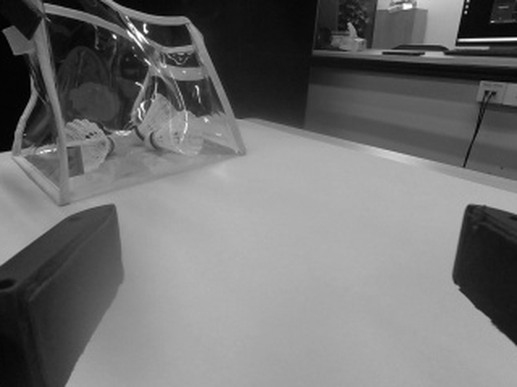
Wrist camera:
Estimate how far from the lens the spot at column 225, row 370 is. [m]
about 0.182 meters
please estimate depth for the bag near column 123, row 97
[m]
about 0.443 meters
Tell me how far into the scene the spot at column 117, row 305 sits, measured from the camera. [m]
about 0.226 meters
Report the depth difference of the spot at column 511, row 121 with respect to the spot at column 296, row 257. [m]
about 0.831 meters
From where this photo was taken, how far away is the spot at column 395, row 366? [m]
about 0.184 meters
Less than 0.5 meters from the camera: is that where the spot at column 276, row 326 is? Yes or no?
yes
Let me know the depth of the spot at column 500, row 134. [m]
about 1.136 meters
